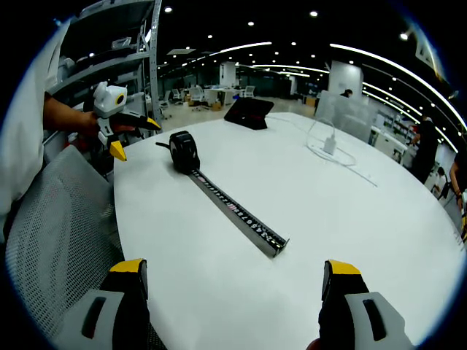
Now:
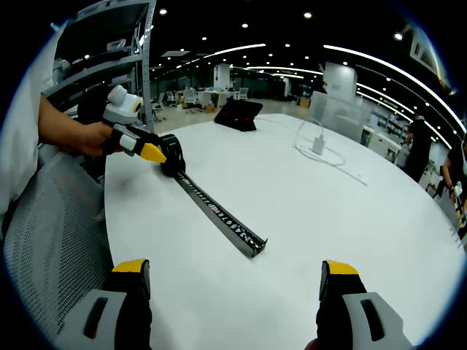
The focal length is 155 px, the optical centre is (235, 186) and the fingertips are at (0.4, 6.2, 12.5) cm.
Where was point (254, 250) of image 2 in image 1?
[276, 250]
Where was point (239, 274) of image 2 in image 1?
[254, 273]
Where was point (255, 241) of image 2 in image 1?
[277, 240]
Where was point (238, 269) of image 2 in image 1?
[254, 268]
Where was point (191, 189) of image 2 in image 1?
[207, 187]
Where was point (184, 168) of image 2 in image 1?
[199, 165]
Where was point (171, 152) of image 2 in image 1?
[186, 148]
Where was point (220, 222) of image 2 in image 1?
[240, 221]
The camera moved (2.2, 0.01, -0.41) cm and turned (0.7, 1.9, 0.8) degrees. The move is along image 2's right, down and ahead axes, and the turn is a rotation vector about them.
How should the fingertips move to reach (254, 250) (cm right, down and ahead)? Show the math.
Match in image 1: (276, 250)
Lens distortion: too large to triangulate
Depth ~ 18.1 cm
Right of the camera ~ 2.3 cm
Down from the camera ~ 8.1 cm
From the fingertips = (right, down, depth) - fingertips = (2.3, 8.1, 18.1) - (0.4, 6.2, 12.5) = (1.9, 1.9, 5.6) cm
Between the fingers? no
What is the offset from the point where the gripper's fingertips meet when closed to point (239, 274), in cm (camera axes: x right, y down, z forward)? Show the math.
Match in image 1: (254, 273)
Lens distortion: too large to triangulate
Depth ~ 16.9 cm
Right of the camera ~ 0.5 cm
Down from the camera ~ 10.9 cm
From the fingertips = (right, down, depth) - fingertips = (0.5, 10.9, 16.9) - (0.4, 6.2, 12.5) = (0.1, 4.7, 4.4) cm
Between the fingers? no
